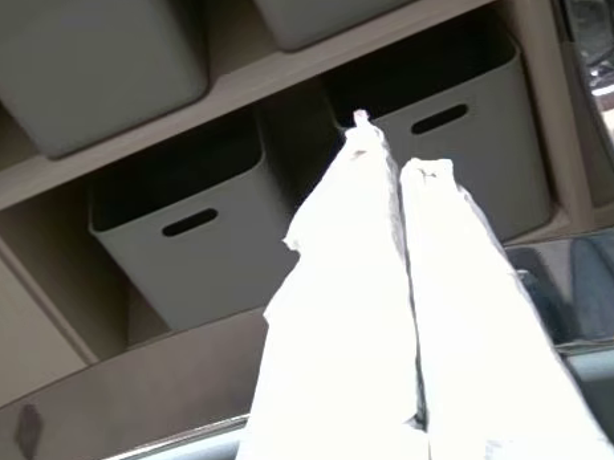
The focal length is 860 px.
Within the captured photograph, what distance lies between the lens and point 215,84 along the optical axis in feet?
3.464

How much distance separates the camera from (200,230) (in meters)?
1.130

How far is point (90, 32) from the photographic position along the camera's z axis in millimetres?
961

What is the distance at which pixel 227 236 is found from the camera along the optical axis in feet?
3.752
